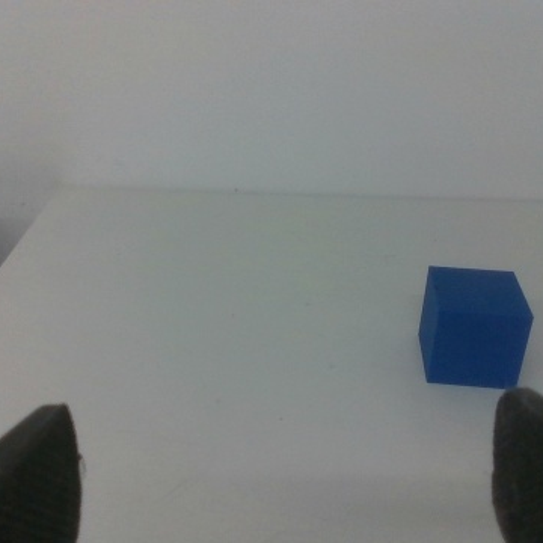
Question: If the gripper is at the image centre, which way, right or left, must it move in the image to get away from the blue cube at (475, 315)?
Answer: Left

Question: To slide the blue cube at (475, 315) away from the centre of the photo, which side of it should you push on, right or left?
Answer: Left

